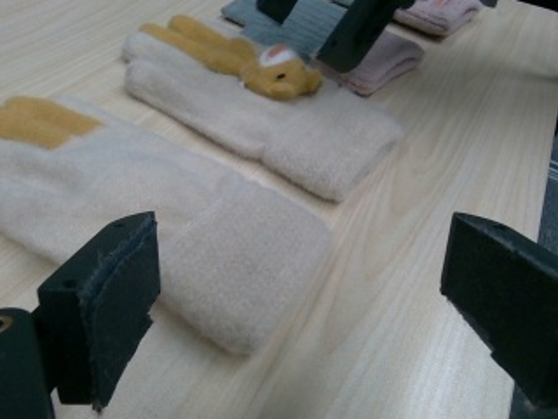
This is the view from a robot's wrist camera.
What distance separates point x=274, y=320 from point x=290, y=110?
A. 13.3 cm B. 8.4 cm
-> A.
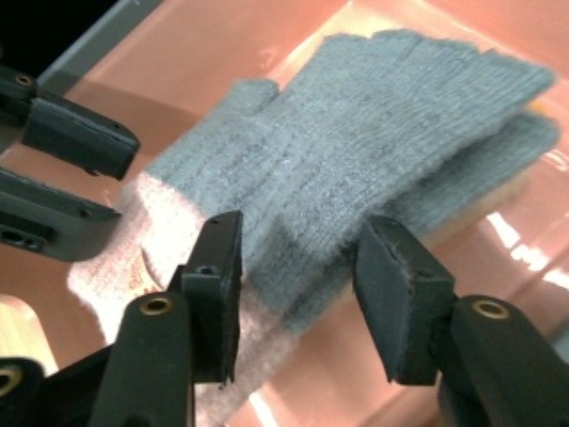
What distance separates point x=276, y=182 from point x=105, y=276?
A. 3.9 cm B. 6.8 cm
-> B.
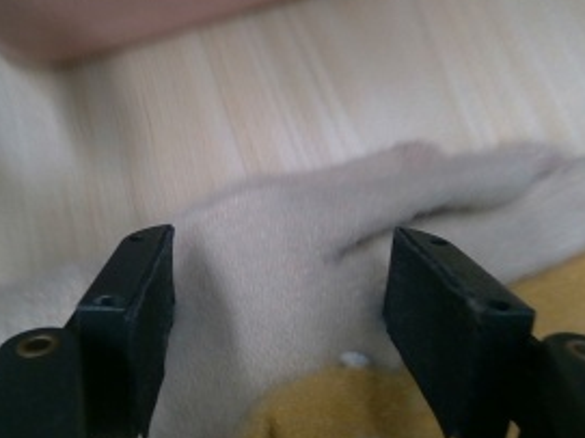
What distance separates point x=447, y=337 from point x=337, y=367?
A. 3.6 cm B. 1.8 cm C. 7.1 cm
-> A.
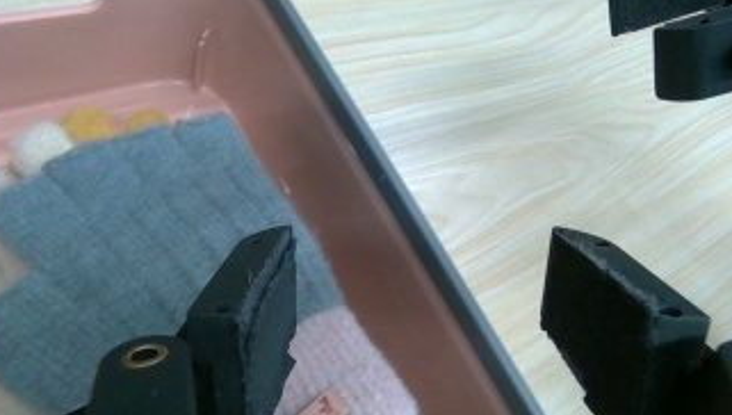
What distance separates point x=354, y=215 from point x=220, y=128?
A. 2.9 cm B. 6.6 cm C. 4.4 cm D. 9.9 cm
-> B.
